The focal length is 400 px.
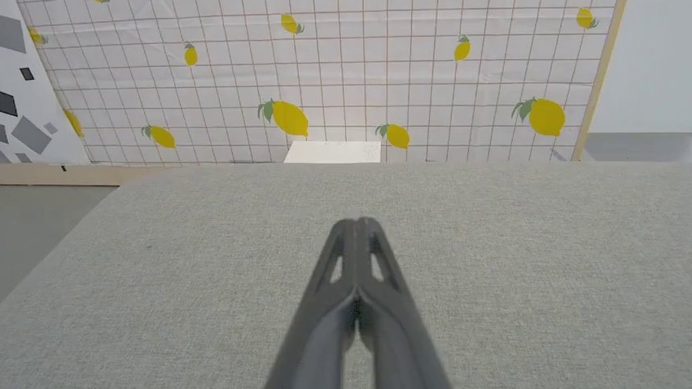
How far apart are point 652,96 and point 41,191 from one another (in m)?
1.740

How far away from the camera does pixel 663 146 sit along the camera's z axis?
1.125 m

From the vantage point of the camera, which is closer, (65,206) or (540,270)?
(540,270)

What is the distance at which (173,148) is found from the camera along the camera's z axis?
1.053 m

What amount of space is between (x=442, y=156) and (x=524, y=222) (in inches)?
25.83

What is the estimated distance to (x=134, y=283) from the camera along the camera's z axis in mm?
325

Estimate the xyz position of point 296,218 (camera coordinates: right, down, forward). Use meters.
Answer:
(-0.048, 0.023, 0.381)

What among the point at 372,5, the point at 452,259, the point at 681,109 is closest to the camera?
the point at 452,259

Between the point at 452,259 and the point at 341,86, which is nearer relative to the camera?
the point at 452,259

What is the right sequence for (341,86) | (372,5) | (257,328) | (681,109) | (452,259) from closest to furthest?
(257,328) → (452,259) → (372,5) → (341,86) → (681,109)

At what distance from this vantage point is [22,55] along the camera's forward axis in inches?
36.50

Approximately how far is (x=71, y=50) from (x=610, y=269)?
111.5cm

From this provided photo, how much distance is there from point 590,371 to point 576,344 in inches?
0.75

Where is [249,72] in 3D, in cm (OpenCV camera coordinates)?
(-22.2, -28.2, 91.8)

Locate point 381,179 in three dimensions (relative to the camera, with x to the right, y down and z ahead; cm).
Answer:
(3.7, -1.7, 43.4)

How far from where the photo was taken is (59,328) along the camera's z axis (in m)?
0.289

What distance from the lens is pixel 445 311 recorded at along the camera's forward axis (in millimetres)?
280

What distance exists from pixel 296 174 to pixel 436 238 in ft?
0.592

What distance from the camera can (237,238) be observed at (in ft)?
1.194

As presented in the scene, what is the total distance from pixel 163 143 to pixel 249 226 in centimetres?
79.6

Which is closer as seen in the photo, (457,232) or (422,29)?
(457,232)

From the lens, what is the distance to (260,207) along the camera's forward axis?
1.326 ft

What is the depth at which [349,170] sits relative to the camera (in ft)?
1.496
